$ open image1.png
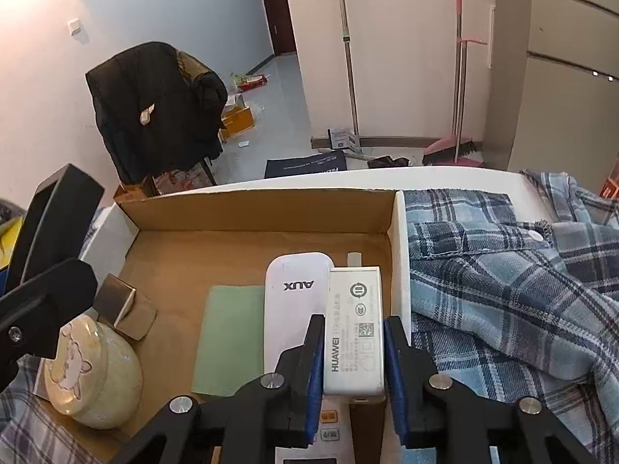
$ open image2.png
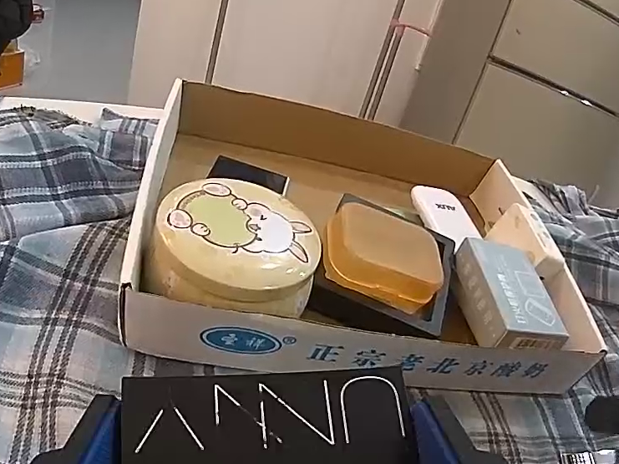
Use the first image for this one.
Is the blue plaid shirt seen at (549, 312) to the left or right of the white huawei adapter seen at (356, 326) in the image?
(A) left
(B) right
(B) right
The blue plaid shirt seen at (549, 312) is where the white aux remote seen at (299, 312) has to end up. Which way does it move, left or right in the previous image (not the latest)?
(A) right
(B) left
(A) right
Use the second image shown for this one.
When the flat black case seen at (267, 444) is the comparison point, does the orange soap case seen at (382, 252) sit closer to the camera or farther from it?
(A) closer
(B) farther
(B) farther
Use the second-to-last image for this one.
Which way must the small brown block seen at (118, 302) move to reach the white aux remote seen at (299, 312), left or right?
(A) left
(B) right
(B) right
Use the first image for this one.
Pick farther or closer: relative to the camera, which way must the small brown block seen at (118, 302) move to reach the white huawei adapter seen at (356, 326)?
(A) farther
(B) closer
(B) closer
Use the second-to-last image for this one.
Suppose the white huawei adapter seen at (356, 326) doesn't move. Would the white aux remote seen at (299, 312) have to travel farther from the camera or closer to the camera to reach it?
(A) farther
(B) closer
(B) closer
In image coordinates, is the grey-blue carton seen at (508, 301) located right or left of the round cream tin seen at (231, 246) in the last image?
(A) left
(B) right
(B) right
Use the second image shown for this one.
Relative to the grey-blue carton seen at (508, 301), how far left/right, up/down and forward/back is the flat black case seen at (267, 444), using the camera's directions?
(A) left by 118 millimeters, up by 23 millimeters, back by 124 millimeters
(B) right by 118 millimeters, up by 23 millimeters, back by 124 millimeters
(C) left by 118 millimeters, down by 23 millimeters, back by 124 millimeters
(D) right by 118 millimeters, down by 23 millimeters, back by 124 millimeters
(C) left by 118 millimeters, down by 23 millimeters, back by 124 millimeters
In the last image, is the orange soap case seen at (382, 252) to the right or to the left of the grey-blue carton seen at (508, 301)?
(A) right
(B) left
(B) left
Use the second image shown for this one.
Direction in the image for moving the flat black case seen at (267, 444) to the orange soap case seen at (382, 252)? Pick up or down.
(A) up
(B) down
(A) up
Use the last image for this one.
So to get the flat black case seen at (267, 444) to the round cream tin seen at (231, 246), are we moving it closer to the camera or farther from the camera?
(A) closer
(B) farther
(B) farther
